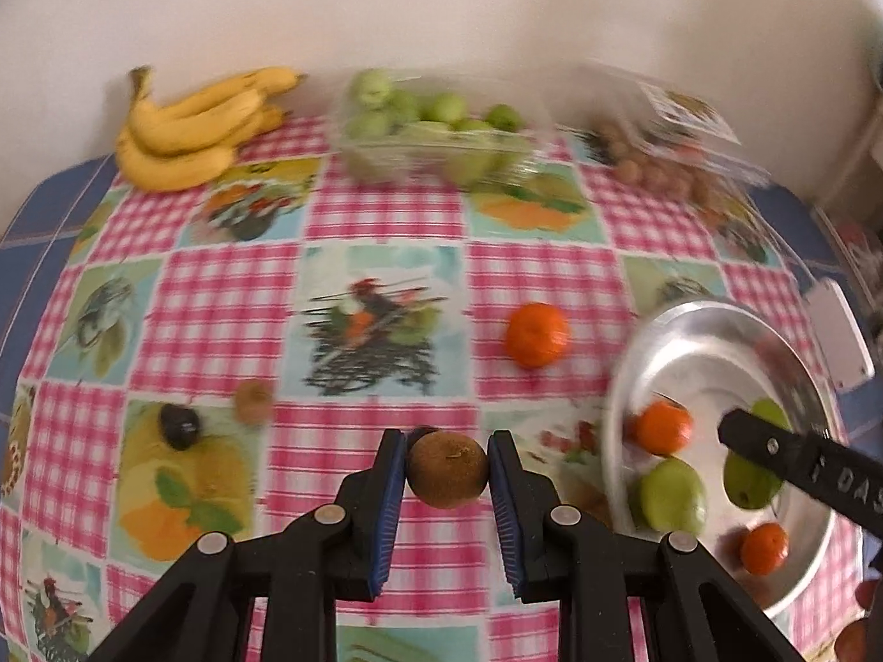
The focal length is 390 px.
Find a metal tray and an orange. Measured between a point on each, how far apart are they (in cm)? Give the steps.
Metal tray: pixel (710, 355), depth ≈ 25.0 cm
Orange: pixel (536, 341), depth ≈ 21.6 cm
Offset in the image plane ≈ 15.3 cm
Depth offset = 25.0 - 21.6 = 3.4 cm
Distance = √(offset in the image plane² + depth offset²) = √(15.3² + 3.4²) = 15.7 cm
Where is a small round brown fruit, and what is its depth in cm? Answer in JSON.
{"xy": [447, 465], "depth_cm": 10.8}
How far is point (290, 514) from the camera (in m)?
0.190
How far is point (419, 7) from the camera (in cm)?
28.3
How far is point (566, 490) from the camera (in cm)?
20.6
